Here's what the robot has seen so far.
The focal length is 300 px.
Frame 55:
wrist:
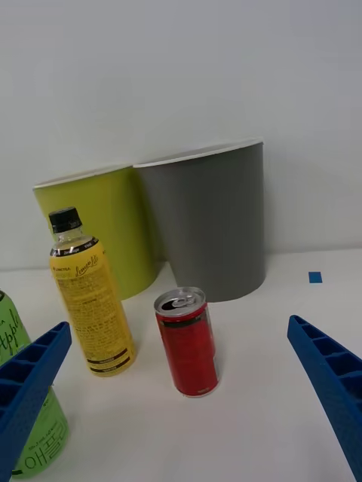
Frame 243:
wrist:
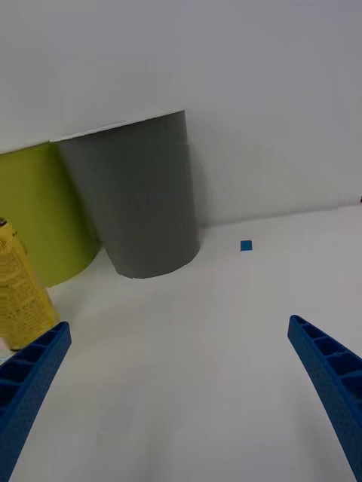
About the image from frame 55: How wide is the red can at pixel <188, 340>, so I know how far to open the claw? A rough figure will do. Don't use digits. Fifty millimetres
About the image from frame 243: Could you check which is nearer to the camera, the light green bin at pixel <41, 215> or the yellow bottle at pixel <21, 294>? The yellow bottle
